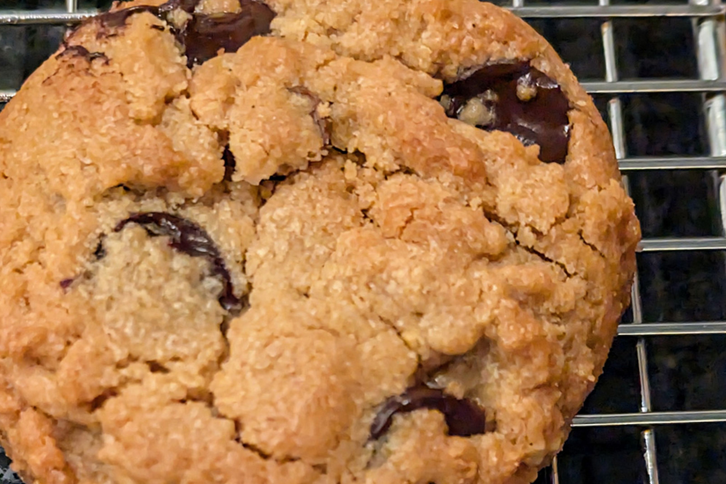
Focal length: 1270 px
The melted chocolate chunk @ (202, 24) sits 17.2 cm from the camera.
